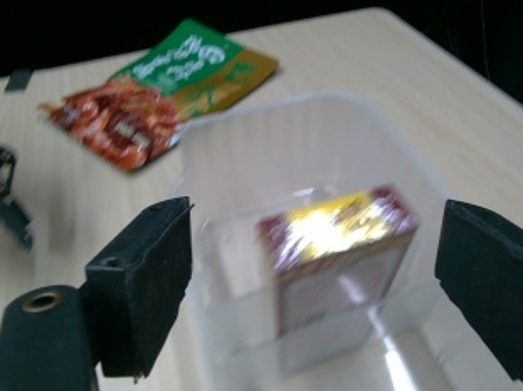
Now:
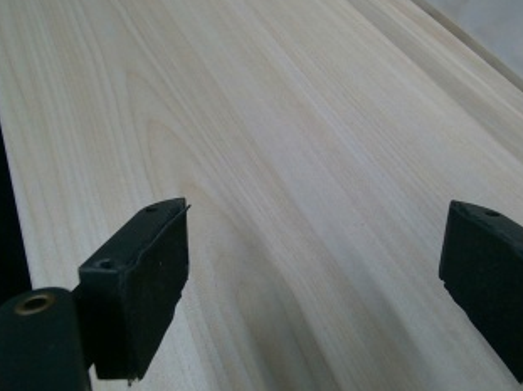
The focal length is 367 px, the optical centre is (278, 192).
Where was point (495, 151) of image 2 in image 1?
out of view
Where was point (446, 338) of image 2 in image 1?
out of view
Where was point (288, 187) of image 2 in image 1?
out of view
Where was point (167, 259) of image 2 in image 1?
on the gripper
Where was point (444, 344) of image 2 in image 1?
out of view
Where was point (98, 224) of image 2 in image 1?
out of view
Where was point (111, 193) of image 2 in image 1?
out of view
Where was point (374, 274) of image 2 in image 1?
out of view
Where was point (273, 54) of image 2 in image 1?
hidden
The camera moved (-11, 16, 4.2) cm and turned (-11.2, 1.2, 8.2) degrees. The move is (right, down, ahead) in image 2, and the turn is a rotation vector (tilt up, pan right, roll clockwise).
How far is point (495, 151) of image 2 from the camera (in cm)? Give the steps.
In image 1: out of view, so can't triangulate
Estimated depth ≈ 15.6 cm
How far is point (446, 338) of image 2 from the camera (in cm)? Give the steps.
In image 1: out of view, so can't triangulate
Estimated depth ≈ 12.2 cm
